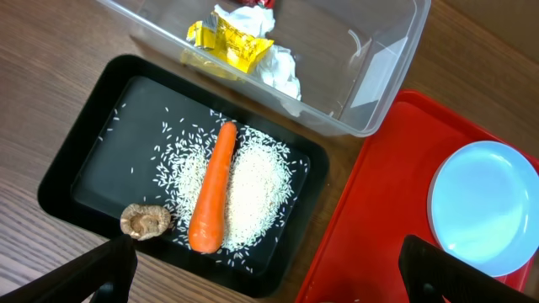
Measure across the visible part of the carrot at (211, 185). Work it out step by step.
Physical size ≈ 13.2 cm
Edges: (204, 251), (218, 134)
Size in pixels = sqrt((218 - 204)^2 + (251 - 134)^2) = 118 px
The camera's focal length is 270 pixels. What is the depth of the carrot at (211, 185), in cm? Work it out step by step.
Distance = focal length * physical size / size in pixels = 270 * 13.2 / 118 = 30.2 cm
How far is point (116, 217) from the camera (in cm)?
31.5
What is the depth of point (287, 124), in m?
0.355
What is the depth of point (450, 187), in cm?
38.7
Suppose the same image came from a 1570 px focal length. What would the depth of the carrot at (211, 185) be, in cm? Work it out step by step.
Distance = focal length * physical size / size in pixels = 1570 * 13.2 / 118 = 175.6 cm
